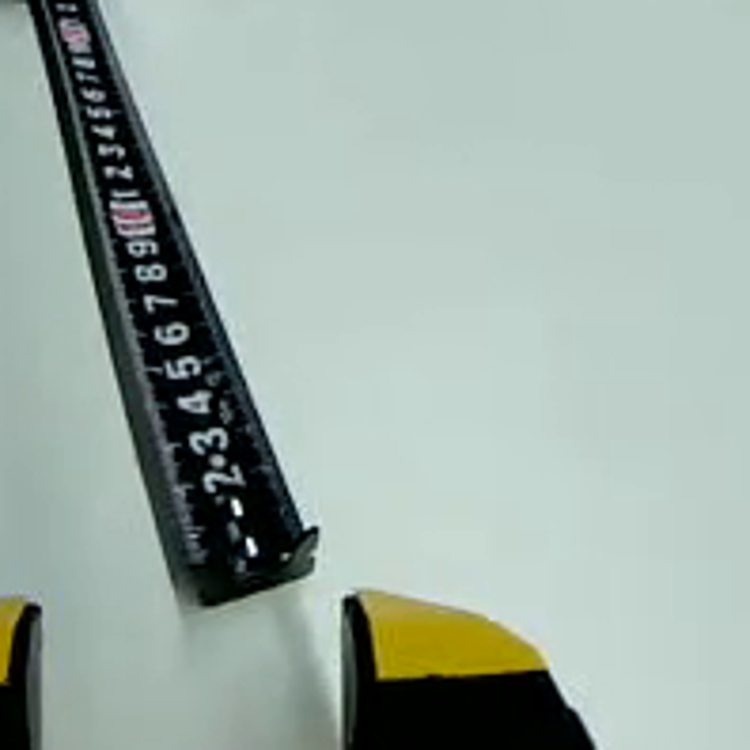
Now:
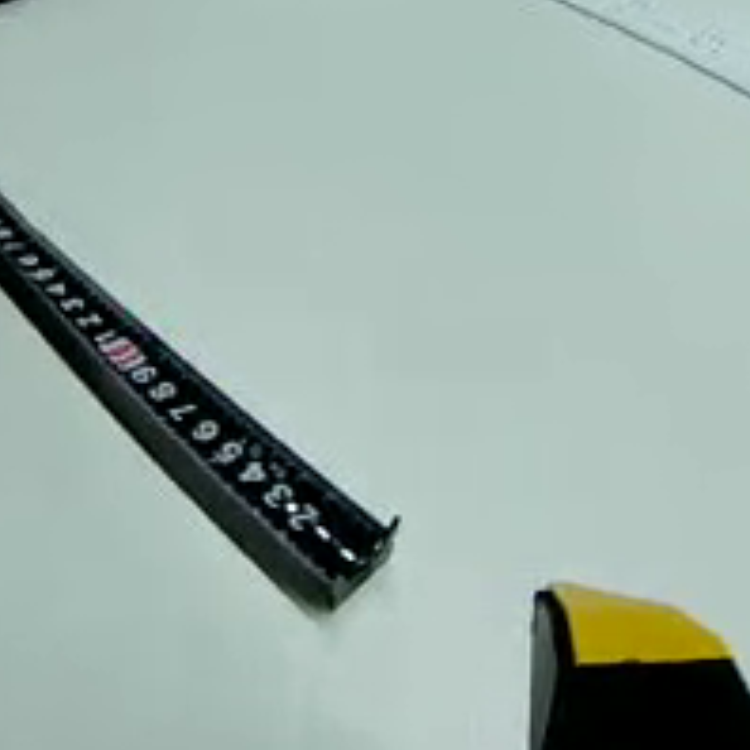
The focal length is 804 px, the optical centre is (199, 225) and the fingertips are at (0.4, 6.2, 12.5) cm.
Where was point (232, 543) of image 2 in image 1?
[140, 477]
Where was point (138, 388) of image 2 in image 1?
[125, 260]
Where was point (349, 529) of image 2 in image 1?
[266, 517]
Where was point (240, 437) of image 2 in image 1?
[206, 355]
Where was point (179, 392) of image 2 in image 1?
[168, 279]
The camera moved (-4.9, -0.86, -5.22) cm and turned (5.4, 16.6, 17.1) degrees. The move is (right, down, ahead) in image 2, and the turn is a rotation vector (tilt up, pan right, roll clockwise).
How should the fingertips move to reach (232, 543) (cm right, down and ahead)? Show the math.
Same point in image 1: (140, 477)
Lens distortion: noticeable, but triangulation still works here
Corrected for the turn = (140, 477) rotated by (-5.4, -16.6, -17.1) degrees = (-11, 622)
Shift in x = -11 - 232 = -243 px
Pixels from centre = -11 - 199 = -210 px
Depth = (focal length * move right - pixels from centre * move ahead) / shift = (804 * (-4.9) - (-210) * (-5.22)) / (-243) = (-3939.6 - 1096.2) / (-243) = -5035.8 / (-243) = 20.7 cm
Right of the camera: about 0.9 cm
Down from the camera: about 8.7 cm
From the fingertips = (right, down, depth) - fingertips = (0.9, 8.7, 20.7) - (0.4, 6.2, 12.5) = (0.5, 2.5, 8.2) cm
Between the fingers? no
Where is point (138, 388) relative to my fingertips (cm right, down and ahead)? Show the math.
Same point in image 1: (125, 260)
Lens distortion: small
Corrected for the turn = (125, 260) rotated by (-5.4, -16.6, -17.1) degrees = (-95, 400)
Shift in x = -95 - 138 = -233 px
Pixels from centre = -95 - 199 = -294 px
Depth = (focal length * move right - pixels from centre * move ahead) / shift = (804 * (-4.9) - (-294) * (-5.22)) / (-233) = (-3939.6 - 1534.68) / (-233) = -5474.28 / (-233) = 23.5 cm
Right of the camera = (x - centre x) * depth / focal length = (138 - 199) * 23.5 / 804 = -1.8 cm
Down from the camera = (y - centre y) * depth / focal length = (388 - 225) * 23.5 / 804 = 4.8 cm
From the fingertips = (right, down, depth) - fingertips = (-1.8, 4.8, 23.5) - (0.4, 6.2, 12.5) = (-2.2, -1.4, 11.0) cm
Between the fingers? no
